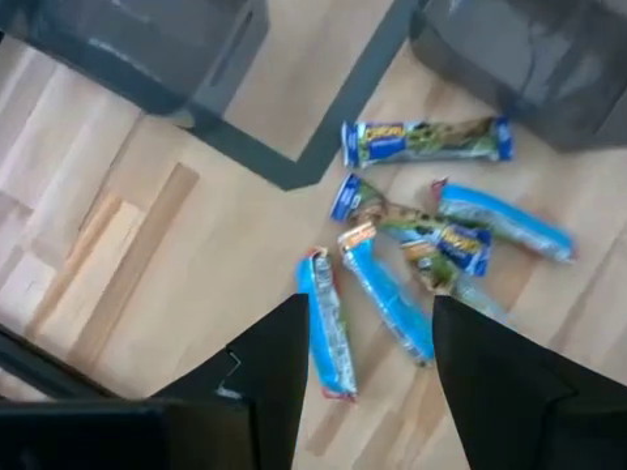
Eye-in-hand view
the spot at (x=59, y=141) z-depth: 37.1 centimeters
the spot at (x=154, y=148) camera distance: 36.5 centimeters
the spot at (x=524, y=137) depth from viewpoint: 34.2 centimeters
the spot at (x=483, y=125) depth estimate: 33.0 centimeters
